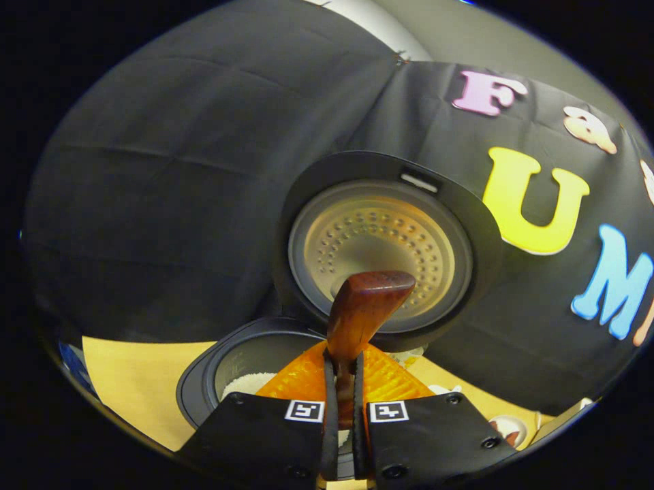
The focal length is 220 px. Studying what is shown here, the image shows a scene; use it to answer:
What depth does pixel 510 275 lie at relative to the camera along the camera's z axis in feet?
1.55

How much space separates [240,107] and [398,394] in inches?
41.76

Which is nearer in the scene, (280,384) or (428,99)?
(280,384)

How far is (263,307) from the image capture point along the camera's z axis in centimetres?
99.6

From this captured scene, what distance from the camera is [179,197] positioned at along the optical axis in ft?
2.19

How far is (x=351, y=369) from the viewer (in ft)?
0.34

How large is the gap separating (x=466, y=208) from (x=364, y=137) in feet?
3.10

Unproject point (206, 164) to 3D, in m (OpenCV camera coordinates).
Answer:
(-0.480, -0.356, 0.709)

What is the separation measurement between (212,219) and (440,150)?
36.37 inches

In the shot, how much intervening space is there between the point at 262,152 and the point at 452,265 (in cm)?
91.0

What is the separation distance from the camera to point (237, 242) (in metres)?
0.87

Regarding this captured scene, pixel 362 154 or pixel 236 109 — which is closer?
pixel 362 154

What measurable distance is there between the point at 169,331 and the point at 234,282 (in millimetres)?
401

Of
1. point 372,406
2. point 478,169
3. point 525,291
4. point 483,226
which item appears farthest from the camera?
point 478,169

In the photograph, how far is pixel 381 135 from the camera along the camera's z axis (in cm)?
86.3

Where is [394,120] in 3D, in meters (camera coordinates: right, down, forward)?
(0.292, -0.652, 0.820)

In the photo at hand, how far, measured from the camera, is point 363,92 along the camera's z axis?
2.936ft

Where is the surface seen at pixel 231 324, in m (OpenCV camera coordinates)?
(-0.449, 0.408, 0.882)

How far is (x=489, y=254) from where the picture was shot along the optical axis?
0.507 feet

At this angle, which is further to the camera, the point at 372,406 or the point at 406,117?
the point at 406,117

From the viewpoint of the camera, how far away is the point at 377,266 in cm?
22.4

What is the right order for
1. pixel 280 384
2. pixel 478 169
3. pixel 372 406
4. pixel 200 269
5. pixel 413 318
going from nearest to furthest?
pixel 372 406, pixel 280 384, pixel 413 318, pixel 478 169, pixel 200 269

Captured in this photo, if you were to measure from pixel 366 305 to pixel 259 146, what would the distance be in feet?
3.12
